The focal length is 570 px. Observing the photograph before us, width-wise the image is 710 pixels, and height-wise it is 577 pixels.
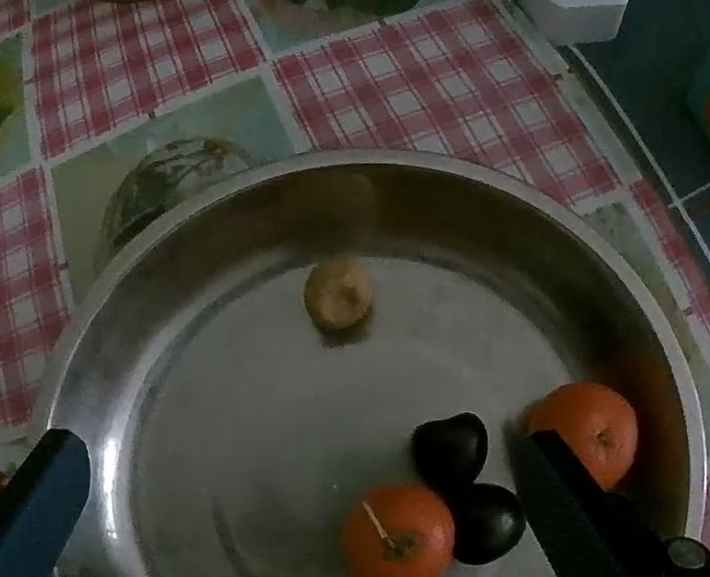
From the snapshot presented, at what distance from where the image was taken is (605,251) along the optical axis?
186 mm

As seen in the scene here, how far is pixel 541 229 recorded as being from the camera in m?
0.195

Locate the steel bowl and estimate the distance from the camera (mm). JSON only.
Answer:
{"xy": [117, 348], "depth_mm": 195}

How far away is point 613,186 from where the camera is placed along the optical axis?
230 millimetres

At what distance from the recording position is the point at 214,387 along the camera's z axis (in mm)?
208

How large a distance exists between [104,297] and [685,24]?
33.4 centimetres

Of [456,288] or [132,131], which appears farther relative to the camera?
[132,131]

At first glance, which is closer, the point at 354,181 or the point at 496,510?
the point at 496,510

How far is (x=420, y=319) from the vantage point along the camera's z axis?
21.4cm

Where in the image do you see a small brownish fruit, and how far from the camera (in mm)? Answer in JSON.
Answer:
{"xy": [341, 293], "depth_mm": 198}

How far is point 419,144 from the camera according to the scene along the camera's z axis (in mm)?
240

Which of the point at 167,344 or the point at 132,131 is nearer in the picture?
the point at 167,344

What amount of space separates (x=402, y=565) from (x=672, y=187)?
7.80 inches

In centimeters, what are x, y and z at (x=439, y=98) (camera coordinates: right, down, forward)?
(4.0, -8.6, 24.7)

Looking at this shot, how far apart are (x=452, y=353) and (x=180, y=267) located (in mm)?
106

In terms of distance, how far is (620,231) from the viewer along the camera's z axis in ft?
0.733

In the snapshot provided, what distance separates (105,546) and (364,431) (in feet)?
0.348

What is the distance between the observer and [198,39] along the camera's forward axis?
0.873ft

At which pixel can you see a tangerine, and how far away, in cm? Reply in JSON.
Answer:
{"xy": [399, 535], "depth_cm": 15.9}

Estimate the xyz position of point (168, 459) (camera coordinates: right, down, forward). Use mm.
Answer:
(-69, 65, 199)
